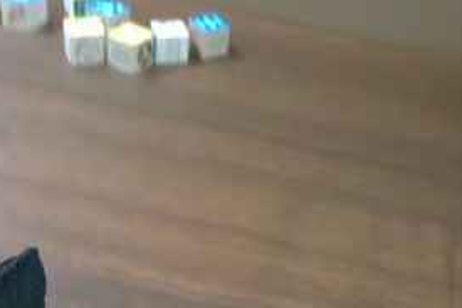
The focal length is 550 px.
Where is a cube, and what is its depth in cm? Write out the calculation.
Pixel: (131, 51)
Edges: (131, 22), (131, 73)
Size in the image = 73 - 22 = 51 px
Physical size ≈ 4.5 cm
Depth = focal length * physical size / size in the image = 550 * 4.5 / 51 = 48.5 cm
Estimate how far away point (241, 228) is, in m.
0.337
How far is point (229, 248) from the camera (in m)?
0.320
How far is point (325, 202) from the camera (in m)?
0.370
